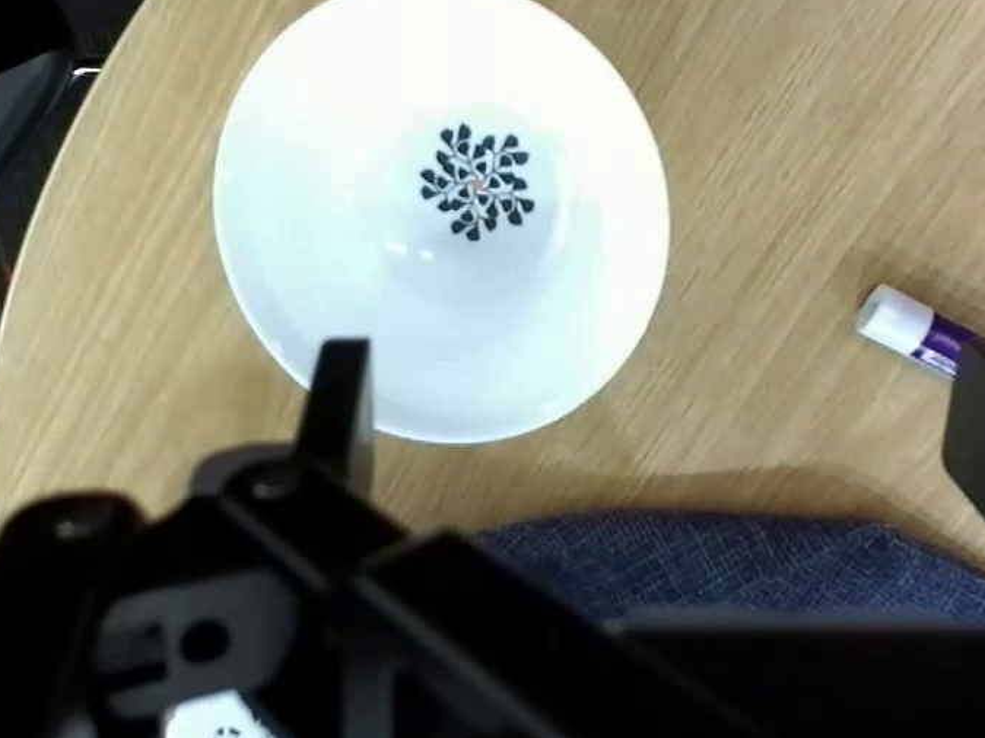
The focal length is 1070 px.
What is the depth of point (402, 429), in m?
0.352
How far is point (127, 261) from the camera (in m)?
0.432
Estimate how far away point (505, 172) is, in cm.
37.8
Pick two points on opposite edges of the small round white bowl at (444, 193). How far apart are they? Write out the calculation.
Real span ≈ 14.5 cm
Opposite edges: (239, 92), (646, 322)
Span in the image = √((646 - 239)² + (322 - 92)²) = 467 px
